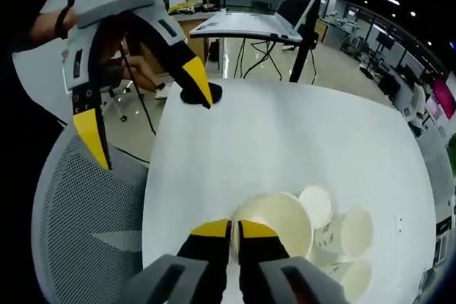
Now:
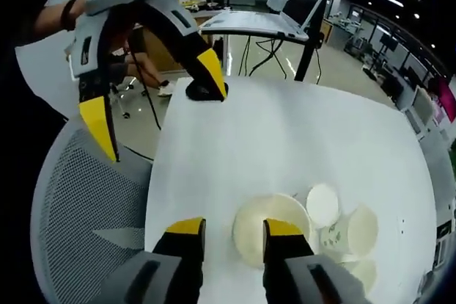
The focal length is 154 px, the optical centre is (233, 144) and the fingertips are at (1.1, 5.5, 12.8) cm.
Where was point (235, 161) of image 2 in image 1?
[229, 164]
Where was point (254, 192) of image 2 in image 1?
[249, 193]
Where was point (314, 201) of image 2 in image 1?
[307, 202]
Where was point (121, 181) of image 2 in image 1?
[118, 185]
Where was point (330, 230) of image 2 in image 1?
[324, 231]
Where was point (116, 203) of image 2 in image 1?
[114, 206]
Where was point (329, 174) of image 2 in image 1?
[324, 175]
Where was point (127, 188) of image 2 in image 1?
[124, 192]
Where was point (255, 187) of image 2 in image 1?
[250, 189]
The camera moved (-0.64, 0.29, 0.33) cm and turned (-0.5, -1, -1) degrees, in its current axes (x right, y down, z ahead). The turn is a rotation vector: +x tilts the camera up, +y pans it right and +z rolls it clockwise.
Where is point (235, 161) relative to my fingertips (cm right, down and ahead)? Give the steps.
Same point in image 1: (229, 164)
Lens distortion: small
With the camera's turn undone = (229, 164) rotated by (0.5, 1, 1) degrees = (231, 163)
Parallax in x = 231 - 235 = -4 px, too small to triangulate
Estimated depth ≈ 26.5 cm
Right of the camera ≈ 0.5 cm
Down from the camera ≈ 3.0 cm
From the fingertips = (right, down, depth) - fingertips = (0.5, 3.0, 26.5) - (1.1, 5.5, 12.8) = (-0.6, -2.5, 13.7) cm
Would the fingertips close on that exact spot? no
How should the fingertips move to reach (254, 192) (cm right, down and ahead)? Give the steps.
Same point in image 1: (249, 193)
Lens distortion: small
With the camera's turn undone = (249, 193) rotated by (0.5, 1, 1) degrees = (251, 192)
Parallax in x = 251 - 254 = -3 px, too small to triangulate
Estimated depth ≈ 23.8 cm
Right of the camera ≈ 3.4 cm
Down from the camera ≈ 7.6 cm
From the fingertips = (right, down, depth) - fingertips = (3.4, 7.6, 23.8) - (1.1, 5.5, 12.8) = (2.3, 2.1, 11.0) cm
Would the fingertips close on that exact spot? no
